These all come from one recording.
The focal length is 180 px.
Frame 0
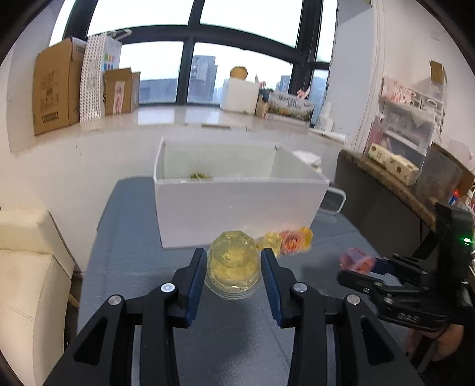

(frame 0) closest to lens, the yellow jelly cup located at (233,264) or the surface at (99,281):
the yellow jelly cup located at (233,264)
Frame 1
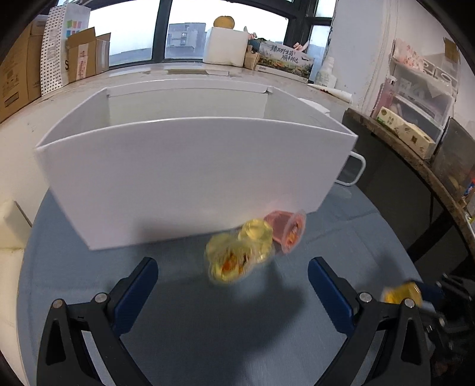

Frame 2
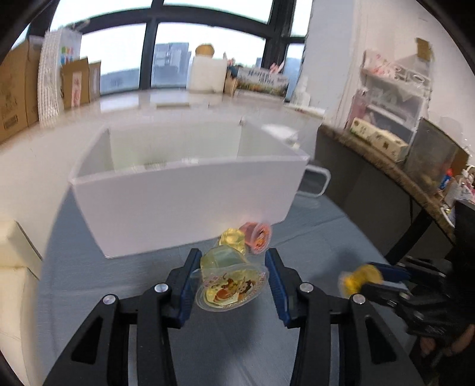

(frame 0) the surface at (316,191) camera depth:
0.294 m
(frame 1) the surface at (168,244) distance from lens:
0.168 m
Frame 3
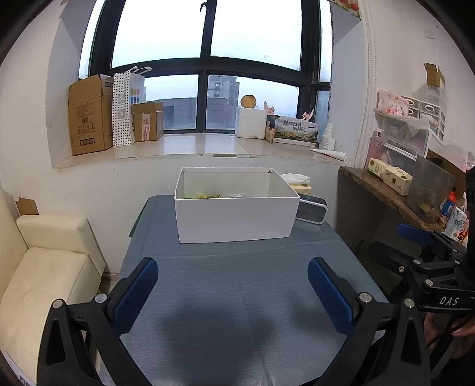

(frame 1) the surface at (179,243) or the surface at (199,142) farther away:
the surface at (179,243)
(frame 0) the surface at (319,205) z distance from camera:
0.319 m
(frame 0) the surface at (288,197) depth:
0.280 m
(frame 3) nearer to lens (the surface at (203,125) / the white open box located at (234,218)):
the white open box located at (234,218)
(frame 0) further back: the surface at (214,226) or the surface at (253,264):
the surface at (214,226)
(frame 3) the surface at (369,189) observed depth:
0.595 m
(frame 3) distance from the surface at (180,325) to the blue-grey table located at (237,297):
0.118 m
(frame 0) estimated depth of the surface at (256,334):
0.181 m
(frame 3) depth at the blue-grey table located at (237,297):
0.306 m
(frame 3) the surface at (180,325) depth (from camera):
0.242 m
